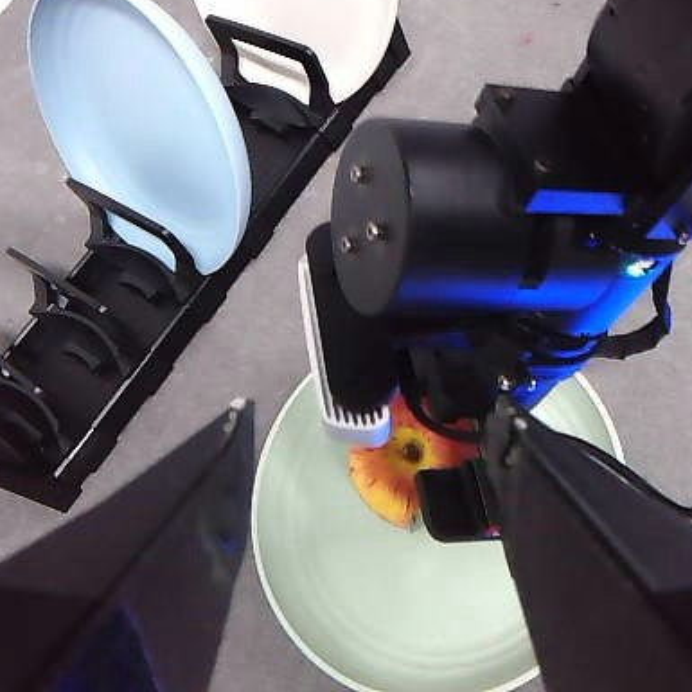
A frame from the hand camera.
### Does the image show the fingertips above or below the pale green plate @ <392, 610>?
Above.

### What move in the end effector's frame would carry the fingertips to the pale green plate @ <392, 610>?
1.0 cm right, 24.9 cm down, 22.3 cm forward.

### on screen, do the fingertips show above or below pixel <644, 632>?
Above.

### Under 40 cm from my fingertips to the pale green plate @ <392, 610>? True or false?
True.

